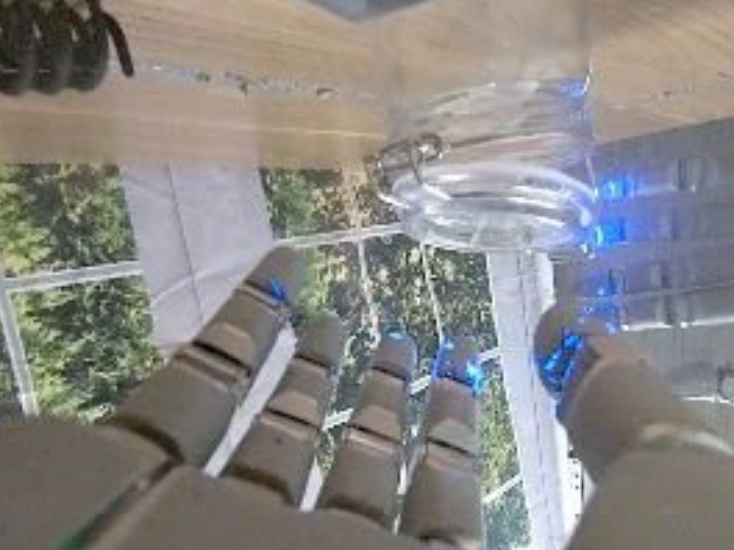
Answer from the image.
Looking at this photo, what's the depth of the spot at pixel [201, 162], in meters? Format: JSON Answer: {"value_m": 0.61}
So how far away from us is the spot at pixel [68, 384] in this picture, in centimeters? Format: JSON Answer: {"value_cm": 55}
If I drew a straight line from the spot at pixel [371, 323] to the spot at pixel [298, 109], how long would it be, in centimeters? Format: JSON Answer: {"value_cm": 37}
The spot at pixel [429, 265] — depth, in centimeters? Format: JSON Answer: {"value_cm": 87}
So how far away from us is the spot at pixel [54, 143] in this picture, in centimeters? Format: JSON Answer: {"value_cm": 48}
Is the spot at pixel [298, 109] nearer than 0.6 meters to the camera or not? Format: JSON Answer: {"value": true}
